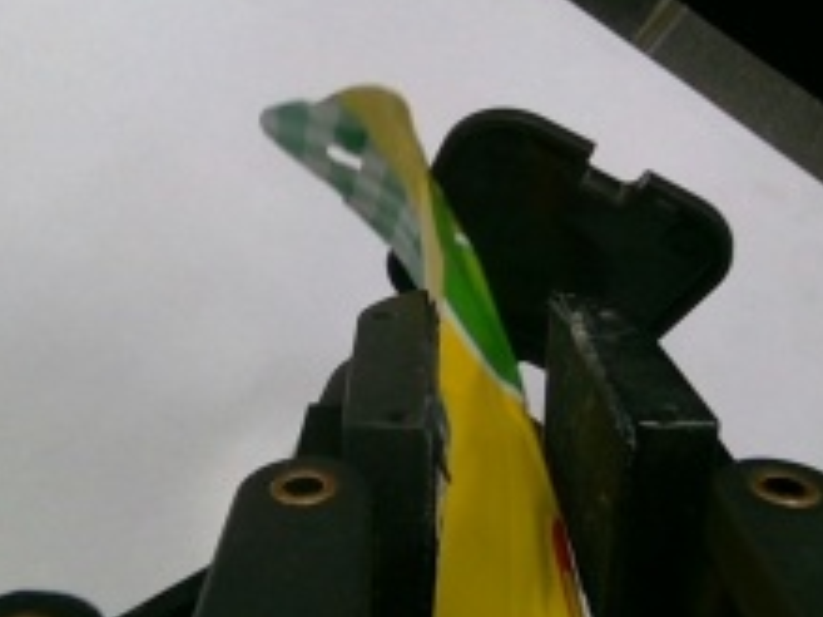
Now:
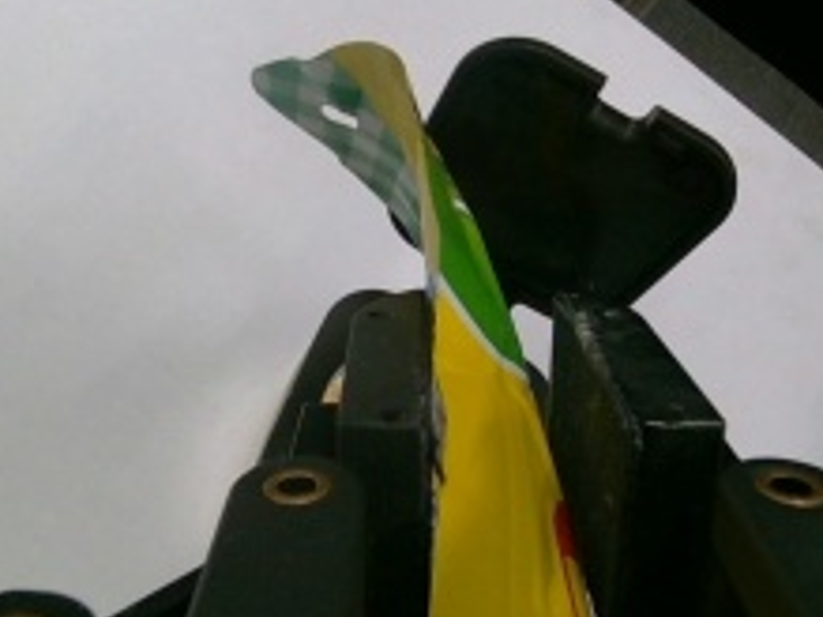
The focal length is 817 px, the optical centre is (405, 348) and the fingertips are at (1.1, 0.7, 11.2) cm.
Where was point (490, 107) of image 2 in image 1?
[482, 174]
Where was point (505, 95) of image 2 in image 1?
[496, 164]
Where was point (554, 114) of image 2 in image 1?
[545, 180]
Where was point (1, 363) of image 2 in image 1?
[19, 422]
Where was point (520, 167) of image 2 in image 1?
[515, 231]
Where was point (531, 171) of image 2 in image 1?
[526, 234]
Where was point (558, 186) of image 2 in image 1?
[553, 248]
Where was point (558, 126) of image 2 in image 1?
[549, 190]
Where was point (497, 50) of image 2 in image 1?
[485, 122]
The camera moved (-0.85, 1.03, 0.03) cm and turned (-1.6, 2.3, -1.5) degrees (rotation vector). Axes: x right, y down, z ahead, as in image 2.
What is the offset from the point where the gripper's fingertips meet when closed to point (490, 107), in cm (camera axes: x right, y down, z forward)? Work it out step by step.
Same point in image 1: (482, 174)
Lens distortion: small
Without the rotation = (482, 174) rotated by (1.6, -2.3, 1.5) degrees = (454, 152)
Disparity in y = 152 - 107 = 45 px
Pixels from centre = 152 - 348 = -196 px
Depth = (focal length * move down - pixels from centre * move ahead) / disparity = (817 * 1.03 - (-196) * 0.03) / 45 = (841.51 - (-5.88)) / 45 = 847.39 / 45 = 18.8 cm
Right of the camera = (x - centre x) * depth / focal length = (490 - 405) * 18.8 / 817 = 2.0 cm
Down from the camera = (y - centre y) * depth / focal length = (107 - 348) * 18.8 / 817 = -5.5 cm
From the fingertips = (right, down, depth) - fingertips = (2.0, -5.5, 18.8) - (1.1, 0.7, 11.2) = (0.9, -6.2, 7.6) cm
Would closing now pinch that exact spot? no
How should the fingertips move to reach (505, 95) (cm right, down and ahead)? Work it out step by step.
Same point in image 1: (496, 164)
Lens distortion: small
Without the rotation = (496, 164) rotated by (1.6, -2.3, 1.5) degrees = (469, 143)
Disparity in y = 143 - 95 = 48 px
Pixels from centre = 143 - 348 = -205 px
Depth = (focal length * move down - pixels from centre * move ahead) / disparity = (817 * 1.03 - (-205) * 0.03) / 48 = (841.51 - (-6.15)) / 48 = 847.66 / 48 = 17.7 cm
Right of the camera = (x - centre x) * depth / focal length = (505 - 405) * 17.7 / 817 = 2.2 cm
Down from the camera = (y - centre y) * depth / focal length = (95 - 348) * 17.7 / 817 = -5.5 cm
From the fingertips = (right, down, depth) - fingertips = (2.2, -5.5, 17.7) - (1.1, 0.7, 11.2) = (1.1, -6.2, 6.5) cm
Would closing now pinch that exact spot? no
